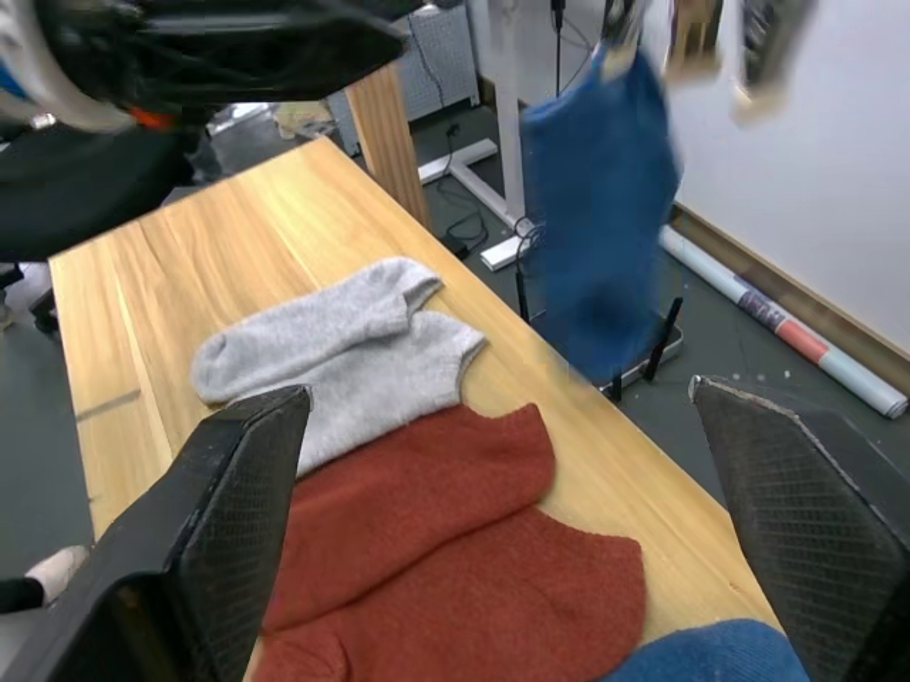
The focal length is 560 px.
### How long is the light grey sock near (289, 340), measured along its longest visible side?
Maybe 18.7 cm.

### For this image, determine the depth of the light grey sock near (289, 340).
It's 39.3 cm away.

